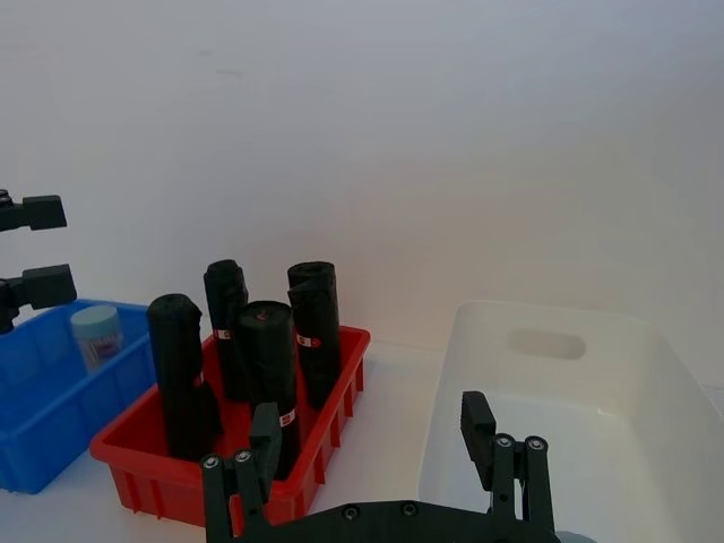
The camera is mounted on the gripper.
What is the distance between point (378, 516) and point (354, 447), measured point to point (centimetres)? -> about 34.8 cm
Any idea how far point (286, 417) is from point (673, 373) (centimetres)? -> about 33.1 cm
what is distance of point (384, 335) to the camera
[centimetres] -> about 62.1 cm
